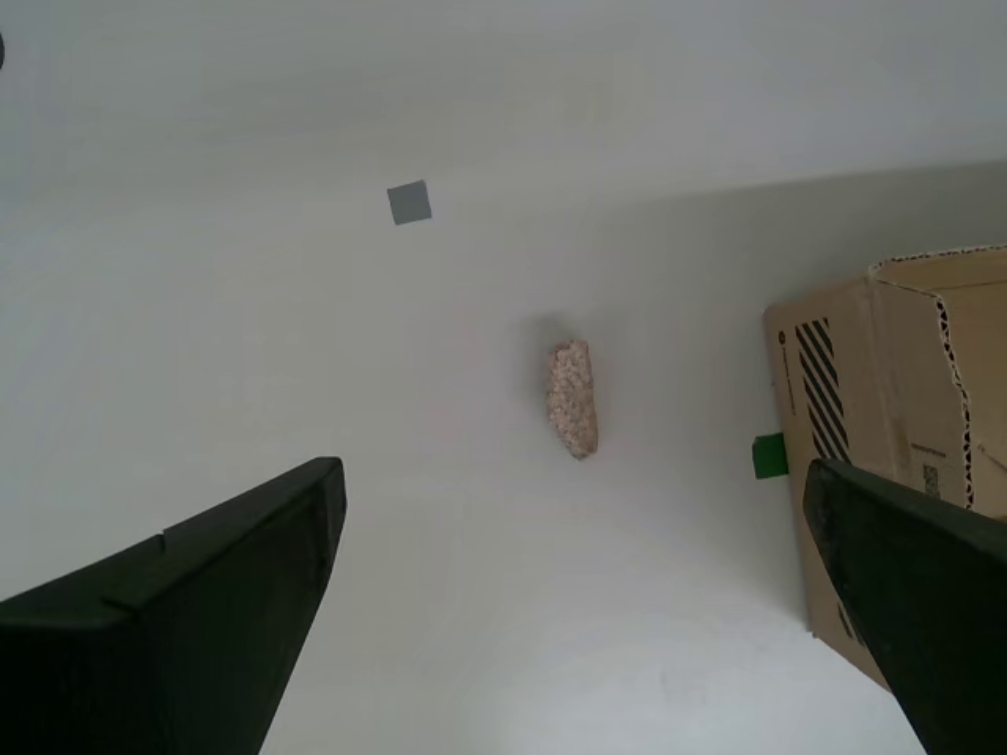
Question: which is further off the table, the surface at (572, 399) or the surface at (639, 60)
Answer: the surface at (572, 399)

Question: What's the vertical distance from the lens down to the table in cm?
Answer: about 36.4 cm

